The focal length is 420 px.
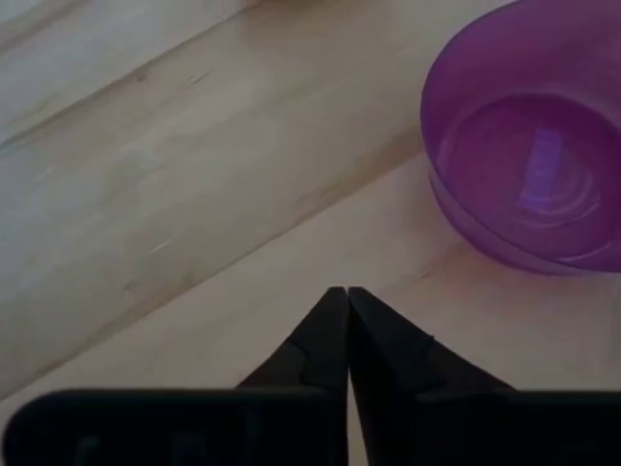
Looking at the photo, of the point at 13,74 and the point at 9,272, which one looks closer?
the point at 9,272

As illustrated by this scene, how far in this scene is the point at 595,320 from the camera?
182mm

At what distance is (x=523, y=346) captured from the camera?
0.596ft

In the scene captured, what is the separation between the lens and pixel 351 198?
8.36 inches

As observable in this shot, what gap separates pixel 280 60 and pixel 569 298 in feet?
0.65

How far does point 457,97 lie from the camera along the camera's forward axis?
0.20m

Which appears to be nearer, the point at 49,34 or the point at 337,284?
the point at 337,284

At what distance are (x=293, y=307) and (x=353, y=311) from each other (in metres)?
0.11

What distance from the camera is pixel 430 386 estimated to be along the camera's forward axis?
58 millimetres

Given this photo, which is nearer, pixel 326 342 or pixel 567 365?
pixel 326 342

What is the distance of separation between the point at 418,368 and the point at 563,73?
0.668ft

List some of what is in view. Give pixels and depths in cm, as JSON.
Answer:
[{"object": "purple bowl", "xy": [580, 130], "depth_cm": 20.7}]

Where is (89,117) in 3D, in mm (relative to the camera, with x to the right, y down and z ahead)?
(-131, -69, 248)

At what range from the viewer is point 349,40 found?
246 mm

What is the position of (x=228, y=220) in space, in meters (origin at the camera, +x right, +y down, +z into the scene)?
(-0.042, -0.006, 0.215)

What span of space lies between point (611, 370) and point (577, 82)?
0.14m

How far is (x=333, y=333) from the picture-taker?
0.08 metres

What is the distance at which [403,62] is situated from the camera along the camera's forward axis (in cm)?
23.8
